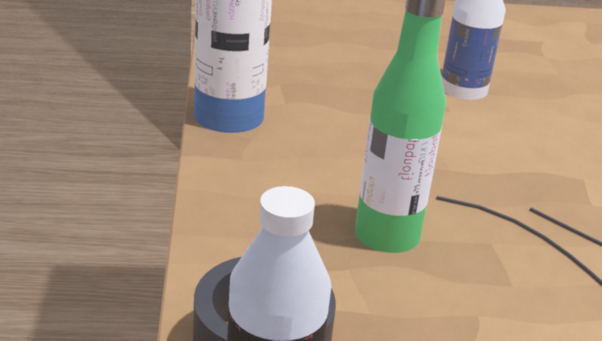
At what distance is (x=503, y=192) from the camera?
0.864 m

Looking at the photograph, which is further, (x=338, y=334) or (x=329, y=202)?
(x=329, y=202)

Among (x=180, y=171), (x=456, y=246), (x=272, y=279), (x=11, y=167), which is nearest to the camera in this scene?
(x=272, y=279)

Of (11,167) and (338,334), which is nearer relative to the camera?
(338,334)

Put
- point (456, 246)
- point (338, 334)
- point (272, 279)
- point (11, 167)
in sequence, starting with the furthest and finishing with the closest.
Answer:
point (11, 167) → point (456, 246) → point (338, 334) → point (272, 279)

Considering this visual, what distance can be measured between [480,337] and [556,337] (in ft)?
0.203

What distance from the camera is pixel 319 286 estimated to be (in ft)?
1.643

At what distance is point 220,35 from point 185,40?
2.054 m

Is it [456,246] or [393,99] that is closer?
[393,99]

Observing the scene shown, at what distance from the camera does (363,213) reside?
30.08 inches

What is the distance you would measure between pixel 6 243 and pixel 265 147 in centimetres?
118.7

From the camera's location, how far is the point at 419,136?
70.5 cm

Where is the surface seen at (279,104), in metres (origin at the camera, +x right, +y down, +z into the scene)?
(-0.024, -0.074, 0.983)

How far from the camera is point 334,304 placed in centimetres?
63.0

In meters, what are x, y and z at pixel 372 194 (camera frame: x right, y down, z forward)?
(0.061, 0.020, 0.745)

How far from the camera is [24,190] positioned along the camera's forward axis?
2082 millimetres

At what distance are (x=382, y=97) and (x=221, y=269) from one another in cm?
18.9

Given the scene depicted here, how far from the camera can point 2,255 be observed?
1.871m

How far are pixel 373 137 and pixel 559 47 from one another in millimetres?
566

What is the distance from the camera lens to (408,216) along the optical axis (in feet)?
2.454

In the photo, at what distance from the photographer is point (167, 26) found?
295.9 cm

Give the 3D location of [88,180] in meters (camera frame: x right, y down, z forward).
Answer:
(-0.520, 0.023, 2.139)

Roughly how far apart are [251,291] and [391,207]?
0.889ft
